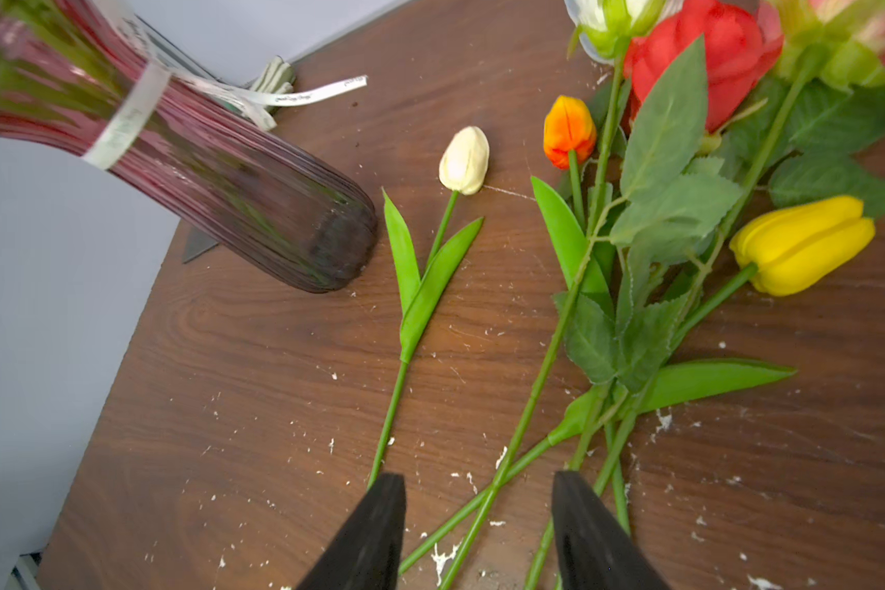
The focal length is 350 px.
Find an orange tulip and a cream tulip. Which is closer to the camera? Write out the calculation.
Orange tulip: pixel (569, 130), depth ≈ 21.2 cm
Cream tulip: pixel (463, 161), depth ≈ 25.7 cm
Compare the depths: 21.2 < 25.7
Closer to the camera: orange tulip
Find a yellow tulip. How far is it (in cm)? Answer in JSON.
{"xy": [804, 243], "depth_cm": 14.2}
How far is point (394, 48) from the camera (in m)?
0.42
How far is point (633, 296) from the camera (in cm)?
15.6
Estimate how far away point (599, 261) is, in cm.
18.6
